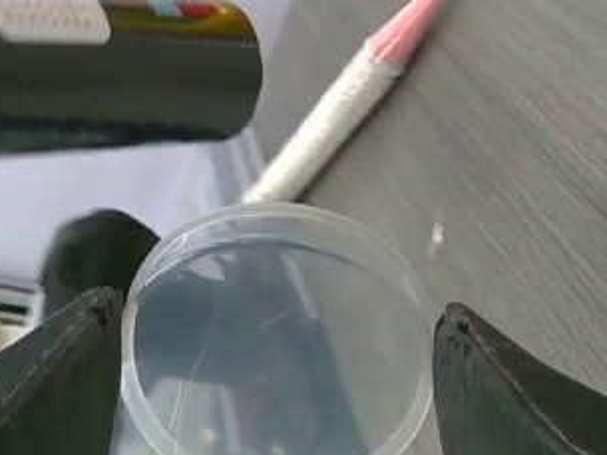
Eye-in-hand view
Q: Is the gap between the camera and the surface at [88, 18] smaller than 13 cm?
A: no
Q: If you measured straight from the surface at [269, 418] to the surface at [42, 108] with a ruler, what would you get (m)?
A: 0.159 m
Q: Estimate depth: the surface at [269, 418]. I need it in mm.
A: 152 mm
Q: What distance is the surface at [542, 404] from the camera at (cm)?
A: 9.3 cm
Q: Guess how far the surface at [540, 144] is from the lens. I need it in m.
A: 0.292 m
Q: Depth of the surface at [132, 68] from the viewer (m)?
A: 0.287 m
